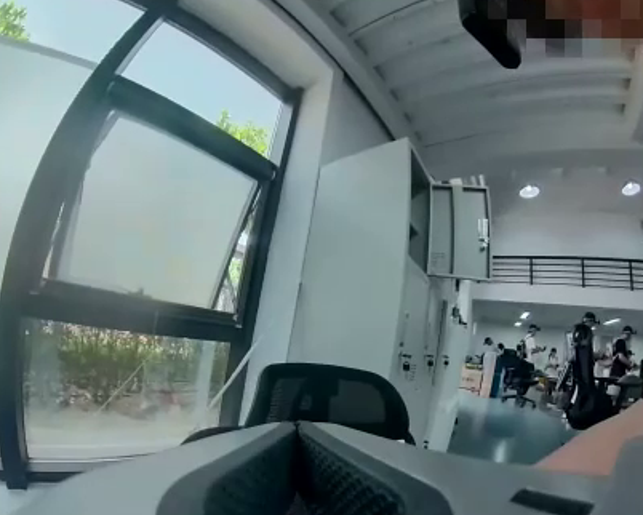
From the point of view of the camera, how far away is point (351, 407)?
1.433ft

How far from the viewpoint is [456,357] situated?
59.94 inches

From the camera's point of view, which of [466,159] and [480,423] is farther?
[480,423]

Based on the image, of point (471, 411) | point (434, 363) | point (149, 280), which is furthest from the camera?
point (471, 411)

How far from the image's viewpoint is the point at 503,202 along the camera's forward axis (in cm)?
635.4

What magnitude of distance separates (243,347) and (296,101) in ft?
5.272

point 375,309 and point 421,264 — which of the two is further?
point 421,264

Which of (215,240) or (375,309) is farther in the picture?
(215,240)

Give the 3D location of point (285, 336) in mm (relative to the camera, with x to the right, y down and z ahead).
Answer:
(-151, 334, 976)

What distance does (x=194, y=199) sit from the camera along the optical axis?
1.136 metres

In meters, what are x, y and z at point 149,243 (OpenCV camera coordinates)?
(-0.785, -0.090, 0.970)

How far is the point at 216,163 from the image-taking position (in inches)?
47.89

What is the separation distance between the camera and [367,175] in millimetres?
982

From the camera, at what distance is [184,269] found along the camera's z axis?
3.616 feet

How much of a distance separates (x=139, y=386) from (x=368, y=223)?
1.218 meters

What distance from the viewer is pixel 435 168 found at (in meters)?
2.324

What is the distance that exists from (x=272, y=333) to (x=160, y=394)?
642mm

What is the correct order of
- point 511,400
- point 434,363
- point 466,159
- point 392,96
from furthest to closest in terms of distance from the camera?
point 511,400
point 466,159
point 392,96
point 434,363

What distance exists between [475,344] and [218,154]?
7.822 meters

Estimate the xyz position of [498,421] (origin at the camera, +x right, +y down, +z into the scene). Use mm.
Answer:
(2595, 2176, 2559)

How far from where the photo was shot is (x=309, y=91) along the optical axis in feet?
5.063

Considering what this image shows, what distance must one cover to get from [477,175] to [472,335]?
597.1cm

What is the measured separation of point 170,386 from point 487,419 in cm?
394.6
